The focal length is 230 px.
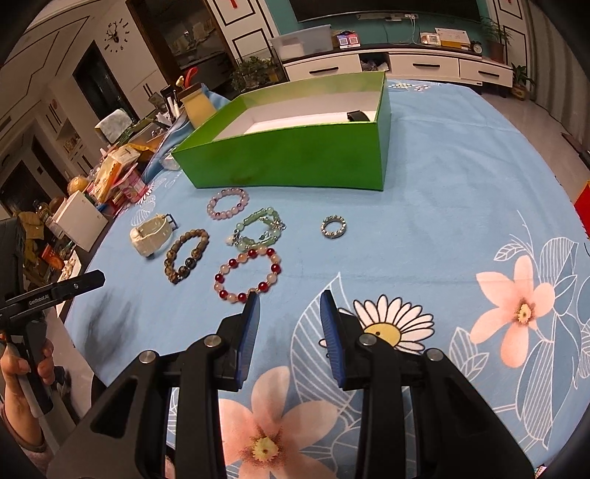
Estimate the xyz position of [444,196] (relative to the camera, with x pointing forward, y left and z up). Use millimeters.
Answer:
(178, -146, 42)

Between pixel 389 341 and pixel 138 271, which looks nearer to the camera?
pixel 389 341

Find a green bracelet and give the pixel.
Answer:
(257,229)

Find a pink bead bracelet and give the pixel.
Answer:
(228,203)

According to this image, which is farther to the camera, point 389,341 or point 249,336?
point 389,341

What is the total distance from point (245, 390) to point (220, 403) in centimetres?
2.5

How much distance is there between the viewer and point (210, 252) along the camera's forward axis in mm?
229

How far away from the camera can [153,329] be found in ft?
0.622

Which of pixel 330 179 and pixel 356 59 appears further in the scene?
pixel 356 59

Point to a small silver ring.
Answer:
(334, 227)

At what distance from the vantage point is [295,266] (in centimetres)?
18.6

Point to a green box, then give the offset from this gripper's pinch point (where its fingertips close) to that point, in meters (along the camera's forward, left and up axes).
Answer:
[295, 158], offset (0.084, -0.002, 0.117)

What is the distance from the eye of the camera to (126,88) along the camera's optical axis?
1876 mm

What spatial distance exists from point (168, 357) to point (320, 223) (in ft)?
0.547

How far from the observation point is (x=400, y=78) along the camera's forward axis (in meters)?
1.298

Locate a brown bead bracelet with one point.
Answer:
[186,257]

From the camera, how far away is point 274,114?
390 millimetres

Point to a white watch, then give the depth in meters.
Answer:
[151, 235], 0.240 meters

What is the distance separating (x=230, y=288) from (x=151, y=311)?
106 millimetres

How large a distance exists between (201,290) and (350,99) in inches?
13.78

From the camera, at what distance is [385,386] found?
5.5 cm

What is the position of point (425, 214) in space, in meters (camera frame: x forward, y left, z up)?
(0.175, -0.118, 0.023)

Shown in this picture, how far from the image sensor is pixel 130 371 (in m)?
0.055
